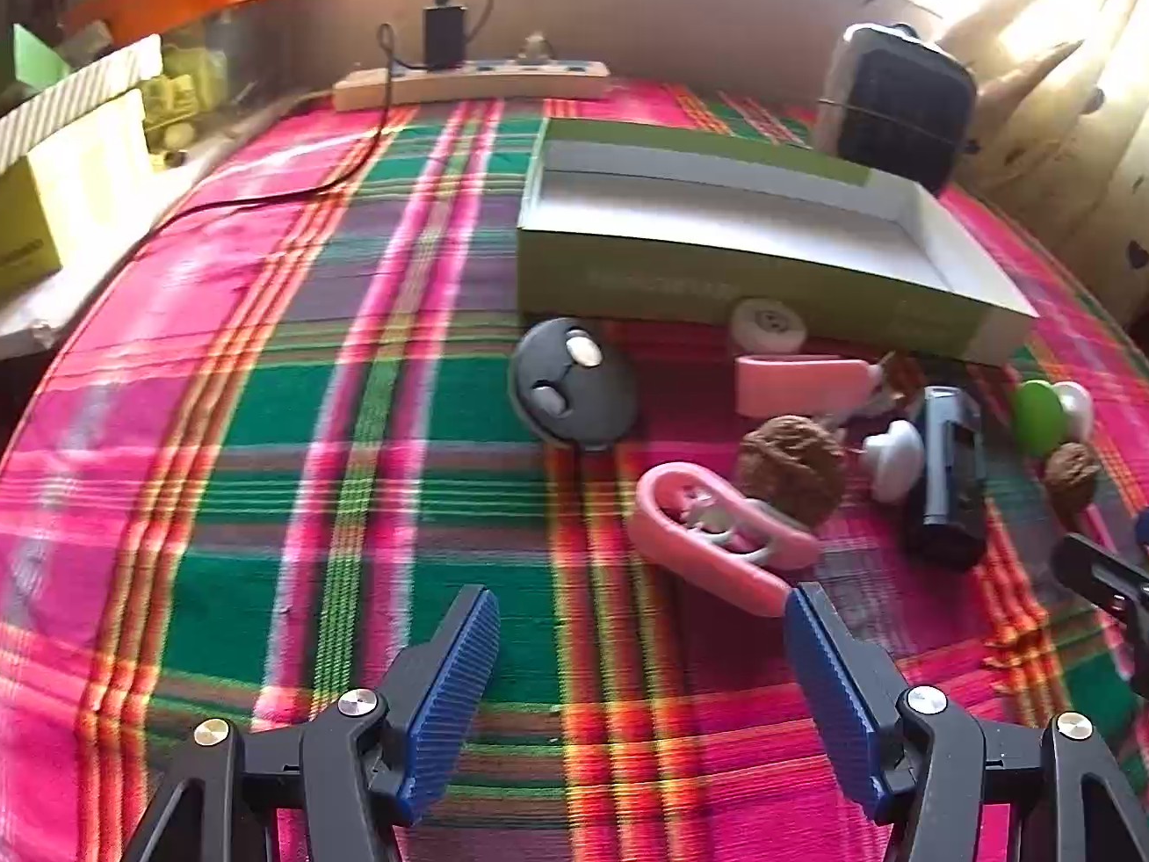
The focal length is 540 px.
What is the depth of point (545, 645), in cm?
12.2
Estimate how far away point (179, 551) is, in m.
0.11
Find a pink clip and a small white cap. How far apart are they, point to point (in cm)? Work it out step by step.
Pink clip: pixel (721, 540), depth: about 13.2 cm
Small white cap: pixel (761, 326), depth: about 18.2 cm
Offset across the image: about 6.9 cm
Depth offset = 18.2 - 13.2 = 5.0 cm
Straight-line distance = sqrt(offset across the image^2 + depth offset^2) = sqrt(6.9^2 + 5.0^2) = 8.5 cm
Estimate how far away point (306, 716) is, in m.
0.10
